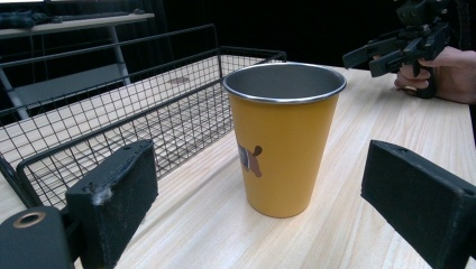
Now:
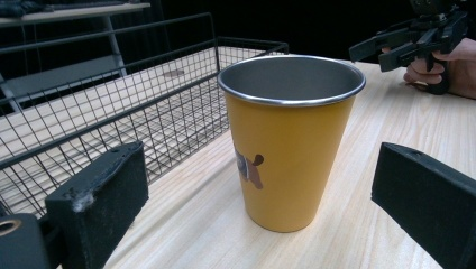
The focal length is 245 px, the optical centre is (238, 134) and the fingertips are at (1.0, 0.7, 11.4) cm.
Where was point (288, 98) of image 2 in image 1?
[282, 97]
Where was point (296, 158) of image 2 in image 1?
[290, 148]
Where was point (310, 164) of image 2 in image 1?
[301, 153]
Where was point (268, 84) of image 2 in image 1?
[266, 86]
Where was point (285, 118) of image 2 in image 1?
[280, 114]
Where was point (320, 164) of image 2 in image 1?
[310, 154]
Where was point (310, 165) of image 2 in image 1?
[301, 154]
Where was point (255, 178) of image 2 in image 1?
[255, 168]
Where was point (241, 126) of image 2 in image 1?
[243, 121]
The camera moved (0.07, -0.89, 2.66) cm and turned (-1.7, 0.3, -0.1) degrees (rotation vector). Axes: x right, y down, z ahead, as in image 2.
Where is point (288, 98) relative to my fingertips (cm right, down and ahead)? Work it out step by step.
Same point in image 1: (282, 97)
Lens distortion: small
With the camera's turn undone = (282, 97) rotated by (1.7, -0.3, 0.1) degrees = (281, 90)
Shift in y = 90 - 98 = -8 px, too small to triangulate
Estimated depth ~ 19.0 cm
Right of the camera = (x - centre x) * depth / focal length = (288 - 238) * 19.0 / 245 = 3.9 cm
Down from the camera = (y - centre y) * depth / focal length = (98 - 134) * 19.0 / 245 = -2.8 cm
Offset = (right, down, depth) - fingertips = (3.9, -2.8, 19.0) - (1.0, 0.7, 11.4) = (2.9, -3.5, 7.6) cm
Between the fingers? no
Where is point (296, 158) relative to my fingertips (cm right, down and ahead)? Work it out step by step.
Same point in image 1: (290, 148)
Lens distortion: small
With the camera's turn undone = (290, 148) rotated by (1.7, -0.3, 0.1) degrees = (289, 141)
Shift in y = 141 - 158 = -17 px
Pixels from centre = 141 - 134 = 7 px
Depth = (focal length * move down - pixels from centre * move ahead) / shift = (245 * (-0.89) - 7 * 2.66) / (-17) = (-218.05 - 18.62) / (-17) = -236.67 / (-17) = 13.9 cm
Right of the camera = (x - centre x) * depth / focal length = (296 - 238) * 13.9 / 245 = 3.3 cm
Down from the camera = (y - centre y) * depth / focal length = (158 - 134) * 13.9 / 245 = 1.4 cm
Offset = (right, down, depth) - fingertips = (3.3, 1.4, 13.9) - (1.0, 0.7, 11.4) = (2.3, 0.7, 2.5) cm
Between the fingers? no
